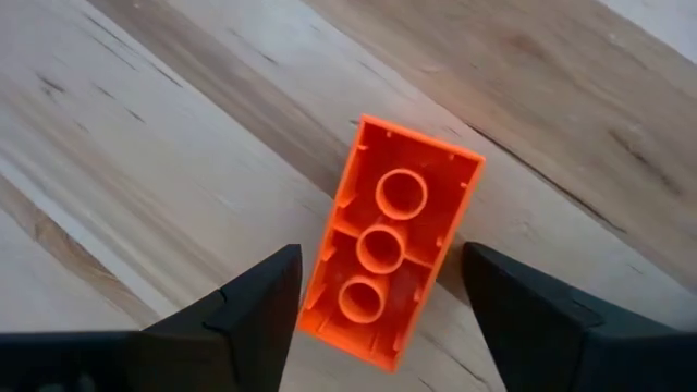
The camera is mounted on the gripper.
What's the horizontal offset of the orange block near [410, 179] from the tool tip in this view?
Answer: right 0.3 centimeters
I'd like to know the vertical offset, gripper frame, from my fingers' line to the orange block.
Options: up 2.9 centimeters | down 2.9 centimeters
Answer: up 2.9 centimeters
